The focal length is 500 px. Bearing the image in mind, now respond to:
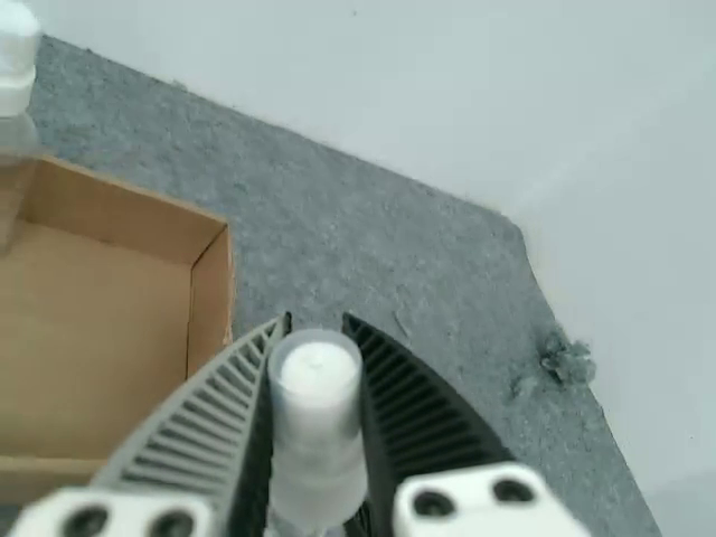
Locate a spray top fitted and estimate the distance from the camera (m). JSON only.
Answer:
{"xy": [12, 78], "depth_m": 0.177}

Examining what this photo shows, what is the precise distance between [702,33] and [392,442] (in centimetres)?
65.7

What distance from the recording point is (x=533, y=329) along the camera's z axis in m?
0.64

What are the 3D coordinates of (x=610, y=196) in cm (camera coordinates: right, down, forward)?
(34.2, -10.2, 68.5)

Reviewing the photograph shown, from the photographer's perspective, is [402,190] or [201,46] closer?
[201,46]

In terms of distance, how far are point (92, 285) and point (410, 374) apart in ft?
0.81

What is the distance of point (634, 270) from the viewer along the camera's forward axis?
2.113 feet

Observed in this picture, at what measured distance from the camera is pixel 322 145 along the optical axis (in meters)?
0.55

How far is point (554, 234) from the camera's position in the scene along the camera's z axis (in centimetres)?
74.1

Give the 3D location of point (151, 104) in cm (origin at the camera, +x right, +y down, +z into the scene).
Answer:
(-16.5, -13.4, 40.8)

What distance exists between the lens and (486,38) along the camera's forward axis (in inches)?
19.12

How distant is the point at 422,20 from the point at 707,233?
41.4 cm

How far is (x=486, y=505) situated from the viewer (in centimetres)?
7.3

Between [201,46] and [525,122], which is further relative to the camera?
[525,122]

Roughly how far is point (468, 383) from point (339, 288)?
16.2cm

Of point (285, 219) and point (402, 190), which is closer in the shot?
point (285, 219)

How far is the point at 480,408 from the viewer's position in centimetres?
47.9

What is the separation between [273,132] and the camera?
0.50 meters
